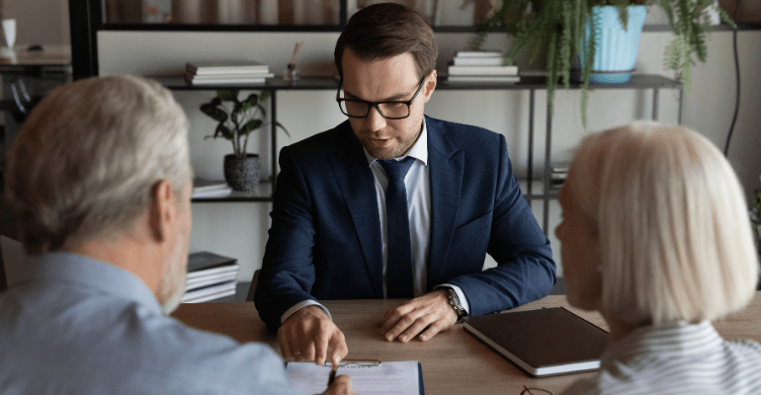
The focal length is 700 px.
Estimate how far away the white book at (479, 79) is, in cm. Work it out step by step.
Endpoints: (446, 79), (520, 79)
Actual size ≈ 31.3 cm
Size in the image = 520 - 446 = 74 px
Distance from the camera = focal length × actual size / size in the image = 700 × 31.3 / 74 = 296.1 cm
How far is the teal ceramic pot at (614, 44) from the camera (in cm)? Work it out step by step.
Endpoints: (612, 6), (608, 83)
Actual size ≈ 32.2 cm
Size in the image = √((612 - 608)² + (83 - 6)²) = 77 px
Distance from the camera = focal length × actual size / size in the image = 700 × 32.2 / 77 = 292.7 cm
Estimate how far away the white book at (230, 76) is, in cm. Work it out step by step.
Endpoints: (190, 76), (274, 76)
Actual size ≈ 34.9 cm
Size in the image = 274 - 190 = 84 px
Distance from the camera = focal length × actual size / size in the image = 700 × 34.9 / 84 = 290.8 cm
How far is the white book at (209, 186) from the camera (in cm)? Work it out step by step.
Endpoints: (192, 187), (227, 184)
Actual size ≈ 15.3 cm
Size in the image = √((227 - 192)² + (187 - 184)²) = 35 px
Distance from the camera = focal length × actual size / size in the image = 700 × 15.3 / 35 = 306.0 cm
